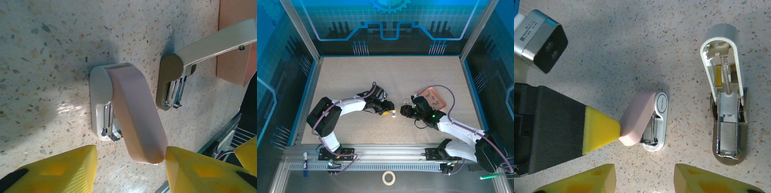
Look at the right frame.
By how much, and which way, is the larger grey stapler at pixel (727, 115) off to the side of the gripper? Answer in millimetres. 69 millimetres right
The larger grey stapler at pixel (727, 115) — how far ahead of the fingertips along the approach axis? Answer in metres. 0.057 metres
